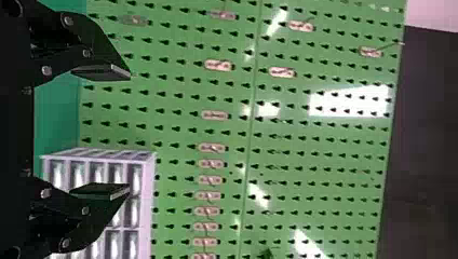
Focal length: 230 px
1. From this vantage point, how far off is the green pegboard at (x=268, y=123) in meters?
0.735 m
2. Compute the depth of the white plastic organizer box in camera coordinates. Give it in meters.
0.550 m
